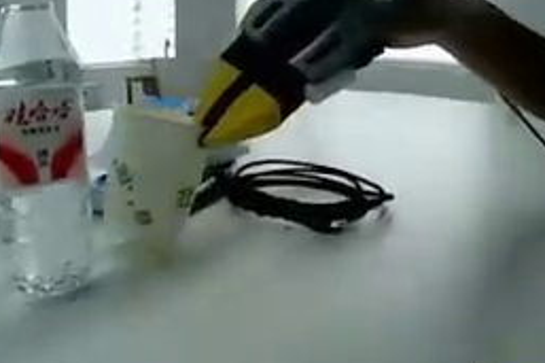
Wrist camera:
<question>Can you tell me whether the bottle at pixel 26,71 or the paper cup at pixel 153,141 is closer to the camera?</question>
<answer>The bottle.</answer>
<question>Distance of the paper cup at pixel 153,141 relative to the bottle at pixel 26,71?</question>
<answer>8.6 centimetres.</answer>
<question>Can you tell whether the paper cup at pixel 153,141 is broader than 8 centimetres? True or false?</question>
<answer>False.</answer>
